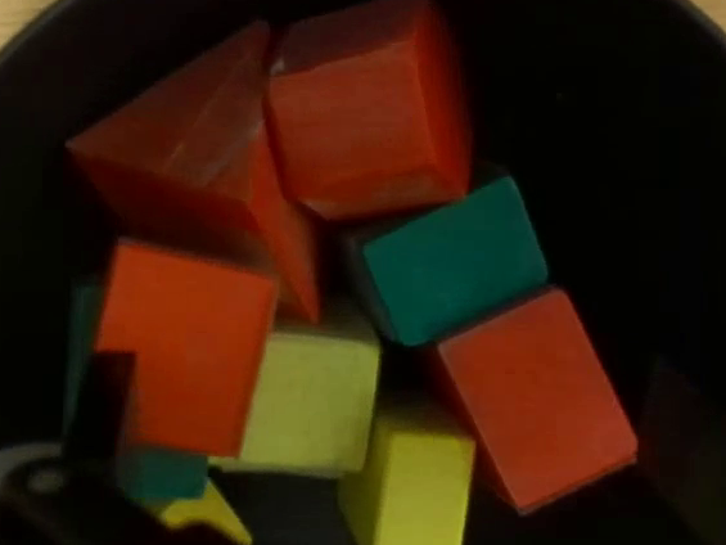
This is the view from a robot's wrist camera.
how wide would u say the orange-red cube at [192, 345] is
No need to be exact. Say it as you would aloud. Three centimetres
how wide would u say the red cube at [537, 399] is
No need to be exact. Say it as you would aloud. Three centimetres
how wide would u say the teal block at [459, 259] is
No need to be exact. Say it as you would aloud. Two centimetres
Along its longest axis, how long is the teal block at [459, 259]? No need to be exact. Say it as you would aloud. Three centimetres
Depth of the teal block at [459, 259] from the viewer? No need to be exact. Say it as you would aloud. Eighteen centimetres
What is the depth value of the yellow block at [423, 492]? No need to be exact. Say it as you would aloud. Eighteen centimetres
